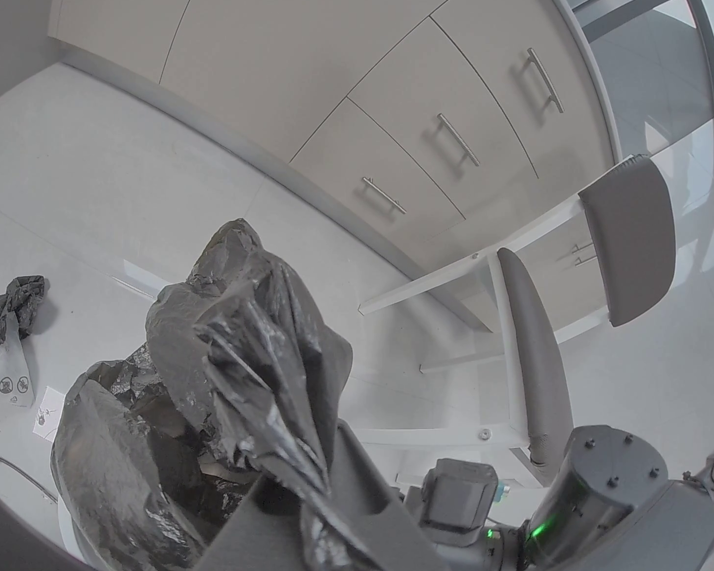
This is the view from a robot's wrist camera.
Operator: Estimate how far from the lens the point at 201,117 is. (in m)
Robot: The point at 201,117 sits 0.499 m from the camera.
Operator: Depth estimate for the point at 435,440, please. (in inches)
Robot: The range from the camera to the point at 435,440 is 11.8 in.
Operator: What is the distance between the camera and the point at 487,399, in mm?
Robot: In camera coordinates, the point at 487,399 has a depth of 1118 mm.
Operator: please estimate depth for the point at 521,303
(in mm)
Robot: The point at 521,303 lies at roughly 349 mm from the camera.
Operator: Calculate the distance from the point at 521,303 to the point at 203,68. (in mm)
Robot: The point at 203,68 lies at a distance from the point at 521,303 of about 733 mm.
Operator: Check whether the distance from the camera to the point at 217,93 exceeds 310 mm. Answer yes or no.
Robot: yes
